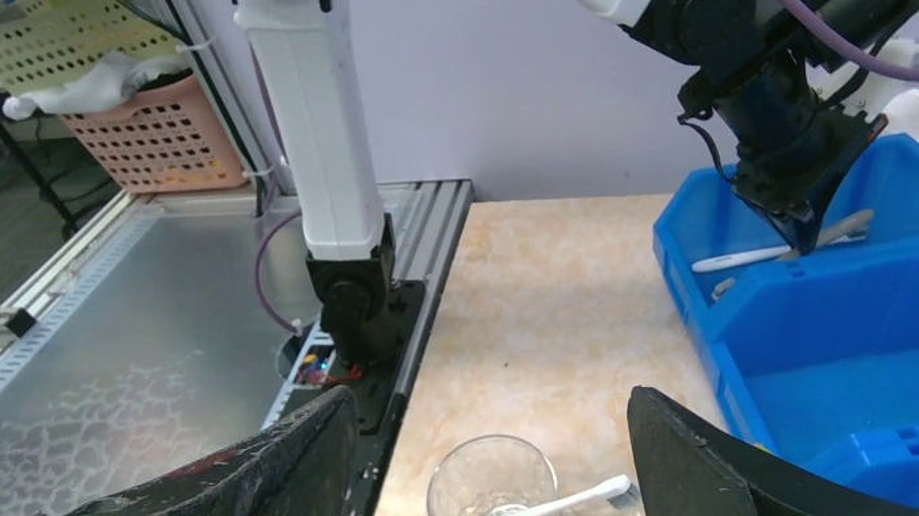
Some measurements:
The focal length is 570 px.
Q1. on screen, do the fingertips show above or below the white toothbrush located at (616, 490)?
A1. above

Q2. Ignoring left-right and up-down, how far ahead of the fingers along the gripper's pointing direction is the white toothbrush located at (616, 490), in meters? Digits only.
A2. 0.037

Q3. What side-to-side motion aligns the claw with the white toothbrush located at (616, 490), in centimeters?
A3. 5.7 right

